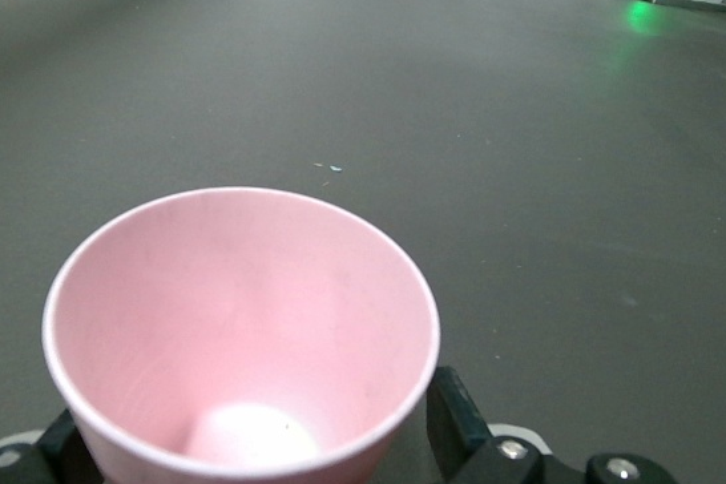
- If the end effector should aim straight at the pink cup, what in-plane move is needed? Answer in a sentence.
- To center the pink cup on the tool axis, the gripper moves 10 mm left and 26 mm up.
- What distance is the pink cup from the camera at? Answer in a sentence.
- The distance from the camera to the pink cup is 153 mm.
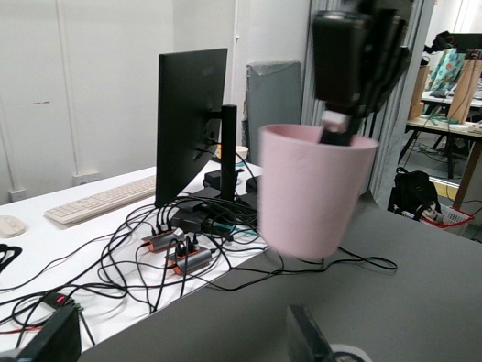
- If the end effector should aim straight at the pink cup, what in-plane move is needed? Answer in a sentence.
- To center the pink cup on the tool axis, the gripper moves 106 mm right and 60 mm up.
- What distance is the pink cup from the camera at? Answer in a sentence.
- The distance from the camera to the pink cup is 323 mm.
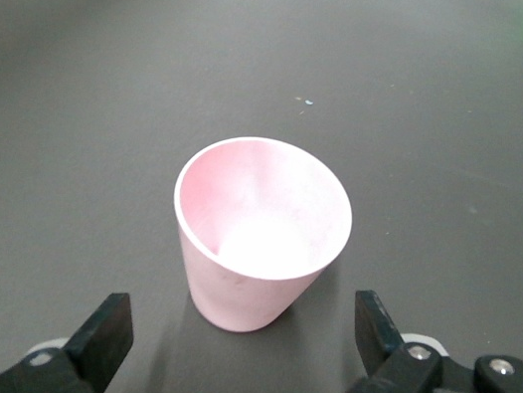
- If the end effector should aim straight at the pink cup, what in-plane move is needed? Answer in a sentence.
- To center the pink cup on the tool axis, the gripper moves 8 mm right and 32 mm up.
- What distance is the pink cup from the camera at? Answer in a sentence.
- The distance from the camera to the pink cup is 219 mm.
